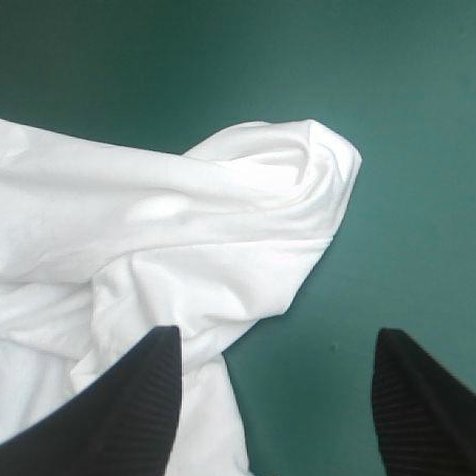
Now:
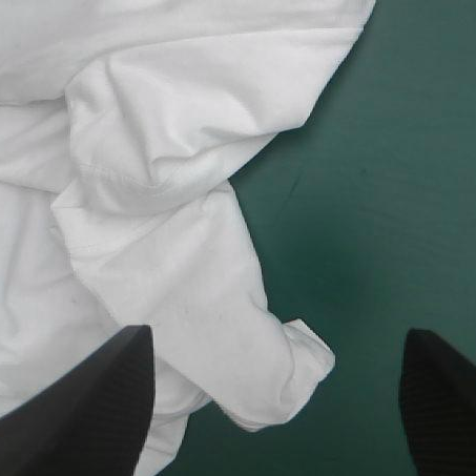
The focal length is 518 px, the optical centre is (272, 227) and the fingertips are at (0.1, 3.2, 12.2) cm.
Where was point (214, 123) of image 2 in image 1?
[213, 311]
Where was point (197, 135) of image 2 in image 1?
[198, 320]
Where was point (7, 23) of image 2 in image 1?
[49, 219]
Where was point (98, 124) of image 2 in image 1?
[117, 307]
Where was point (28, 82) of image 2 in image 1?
[62, 269]
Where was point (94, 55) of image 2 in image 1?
[120, 253]
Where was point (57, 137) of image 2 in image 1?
[79, 311]
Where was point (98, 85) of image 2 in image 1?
[120, 276]
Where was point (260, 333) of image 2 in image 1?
out of view
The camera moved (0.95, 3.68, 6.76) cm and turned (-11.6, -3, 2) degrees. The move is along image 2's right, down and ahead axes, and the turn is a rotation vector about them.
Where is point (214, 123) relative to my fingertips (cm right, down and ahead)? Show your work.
Same point in image 1: (213, 311)
Lens distortion: small
Without the rotation = (213, 311) rotated by (11.6, 3, -2) degrees = (242, 207)
Parallax in y = 207 - 123 = 84 px
Pixels from centre = 207 - 227 = -20 px
Depth = (focal length × move down - pixels from centre × move ahead) / parallax = (518 × 3.68 - (-20) × 6.76) / 84 = (1906.24 - (-135.2)) / 84 = 2041.44 / 84 = 24.3 cm
Right of the camera = (x - centre x) × depth / focal length = (214 - 272) × 24.3 / 518 = -2.7 cm
Down from the camera = (y - centre y) × depth / focal length = (123 - 227) × 24.3 / 518 = -4.9 cm
Offset = (right, down, depth) - fingertips = (-2.7, -4.9, 24.3) - (0.1, 3.2, 12.2) = (-2.8, -8.1, 12.1) cm
Between the fingers? no
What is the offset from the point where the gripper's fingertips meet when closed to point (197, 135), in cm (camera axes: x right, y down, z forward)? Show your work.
Same point in image 1: (198, 320)
Lens distortion: small
Without the rotation = (198, 320) rotated by (11.6, 3, -2) degrees = (228, 216)
Parallax in y = 216 - 135 = 81 px
Pixels from centre = 216 - 227 = -11 px
Depth = (focal length × move down - pixels from centre × move ahead) / parallax = (518 × 3.68 - (-11) × 6.76) / 81 = (1906.24 - (-74.36)) / 81 = 1980.6 / 81 = 24.5 cm
Right of the camera = (x - centre x) × depth / focal length = (197 - 272) × 24.5 / 518 = -3.5 cm
Down from the camera = (y - centre y) × depth / focal length = (135 - 227) × 24.5 / 518 = -4.4 cm
Offset = (right, down, depth) - fingertips = (-3.5, -4.4, 24.5) - (0.1, 3.2, 12.2) = (-3.6, -7.6, 12.3) cm
Between the fingers? no
